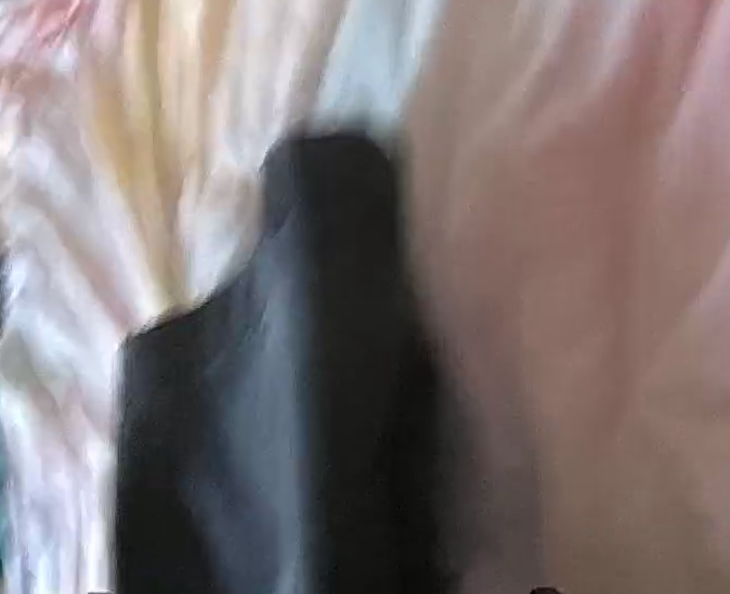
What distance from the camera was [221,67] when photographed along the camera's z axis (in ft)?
1.126

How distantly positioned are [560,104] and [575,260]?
0.107 ft

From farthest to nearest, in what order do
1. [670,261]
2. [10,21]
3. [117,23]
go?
1. [10,21]
2. [117,23]
3. [670,261]

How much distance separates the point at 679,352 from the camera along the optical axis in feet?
0.441

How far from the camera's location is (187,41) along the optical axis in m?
0.369

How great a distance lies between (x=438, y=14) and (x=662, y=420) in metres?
0.114

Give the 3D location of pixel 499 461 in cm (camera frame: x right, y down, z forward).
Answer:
(2.9, 3.5, 17.0)

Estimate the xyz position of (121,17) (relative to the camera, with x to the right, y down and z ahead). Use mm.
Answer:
(-147, -178, 468)

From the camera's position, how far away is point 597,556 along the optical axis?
145 mm

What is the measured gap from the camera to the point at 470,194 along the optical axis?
0.182m

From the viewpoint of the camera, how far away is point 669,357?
136mm

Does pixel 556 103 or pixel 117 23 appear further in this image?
pixel 117 23

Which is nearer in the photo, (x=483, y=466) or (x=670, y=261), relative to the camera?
(x=670, y=261)

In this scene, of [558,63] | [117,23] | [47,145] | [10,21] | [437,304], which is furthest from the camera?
[10,21]

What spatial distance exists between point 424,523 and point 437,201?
7.6cm

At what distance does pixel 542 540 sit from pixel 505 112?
0.300 feet

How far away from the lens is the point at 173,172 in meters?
0.390

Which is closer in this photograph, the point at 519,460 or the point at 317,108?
the point at 519,460

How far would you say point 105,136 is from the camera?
467 mm

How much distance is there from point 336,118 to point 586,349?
0.138 meters

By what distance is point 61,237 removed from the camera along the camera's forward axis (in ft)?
1.815

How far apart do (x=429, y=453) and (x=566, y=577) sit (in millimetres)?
49

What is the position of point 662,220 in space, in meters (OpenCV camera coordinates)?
(0.054, -0.015, 0.139)
